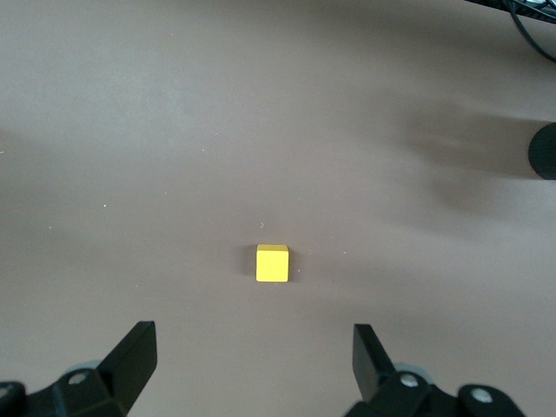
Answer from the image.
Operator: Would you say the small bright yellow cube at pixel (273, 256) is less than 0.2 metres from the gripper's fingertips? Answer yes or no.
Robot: No.
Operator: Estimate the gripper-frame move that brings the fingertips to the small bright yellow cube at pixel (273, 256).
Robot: Right 0.003 metres, then down 0.055 metres, then forward 0.356 metres.
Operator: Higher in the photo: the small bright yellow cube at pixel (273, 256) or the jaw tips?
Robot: The small bright yellow cube at pixel (273, 256).
